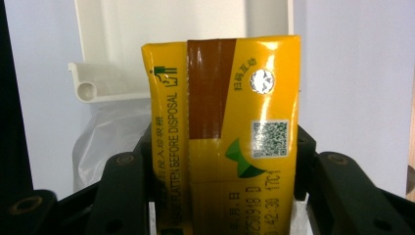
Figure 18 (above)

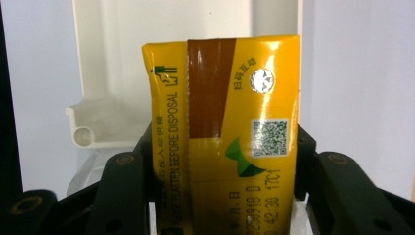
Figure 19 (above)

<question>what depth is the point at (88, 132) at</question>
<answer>17.5 cm</answer>
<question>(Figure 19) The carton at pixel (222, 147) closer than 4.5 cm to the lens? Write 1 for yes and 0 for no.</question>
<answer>0</answer>
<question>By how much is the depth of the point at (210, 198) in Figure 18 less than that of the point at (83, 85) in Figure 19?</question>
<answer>15.6 cm</answer>
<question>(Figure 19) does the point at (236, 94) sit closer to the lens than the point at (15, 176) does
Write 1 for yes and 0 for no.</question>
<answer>1</answer>
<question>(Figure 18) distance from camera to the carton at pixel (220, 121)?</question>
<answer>6.2 cm</answer>
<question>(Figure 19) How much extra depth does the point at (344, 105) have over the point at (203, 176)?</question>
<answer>19.4 cm</answer>
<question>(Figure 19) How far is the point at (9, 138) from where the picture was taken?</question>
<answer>25.1 cm</answer>
